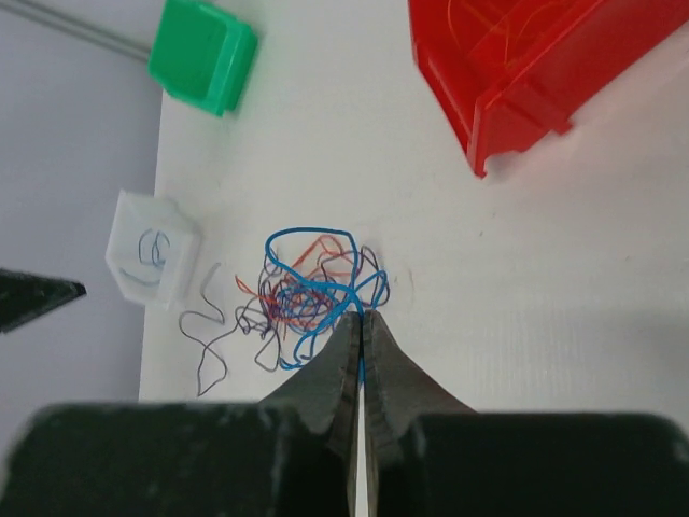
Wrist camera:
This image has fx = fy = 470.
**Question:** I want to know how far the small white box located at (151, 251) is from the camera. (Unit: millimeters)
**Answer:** 747 millimeters from the camera.

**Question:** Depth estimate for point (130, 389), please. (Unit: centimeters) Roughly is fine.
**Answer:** The camera is 86 centimeters from point (130, 389).

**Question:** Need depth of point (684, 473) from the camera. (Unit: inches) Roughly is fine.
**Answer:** It's about 1 inch away.

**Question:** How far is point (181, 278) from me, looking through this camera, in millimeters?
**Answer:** I'd say 669 millimeters.

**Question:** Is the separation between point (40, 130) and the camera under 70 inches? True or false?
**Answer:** True.

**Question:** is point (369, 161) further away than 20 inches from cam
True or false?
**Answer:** False.

